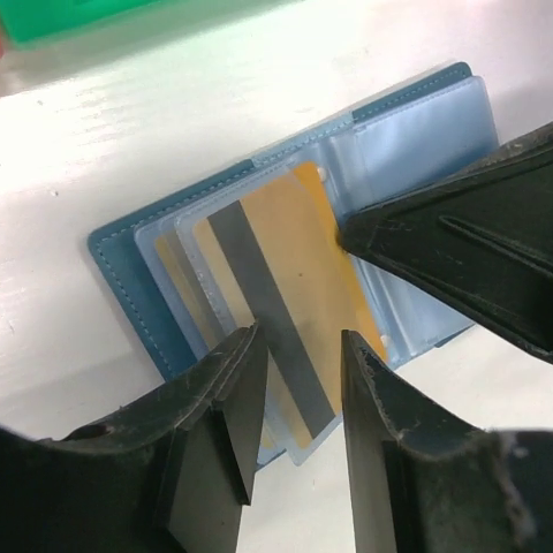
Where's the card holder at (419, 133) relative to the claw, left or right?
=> Right
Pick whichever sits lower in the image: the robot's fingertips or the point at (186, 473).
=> The point at (186, 473)
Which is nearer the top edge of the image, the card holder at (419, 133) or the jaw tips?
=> The card holder at (419, 133)
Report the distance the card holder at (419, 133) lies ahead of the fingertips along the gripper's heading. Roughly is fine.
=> Around 0.08 meters
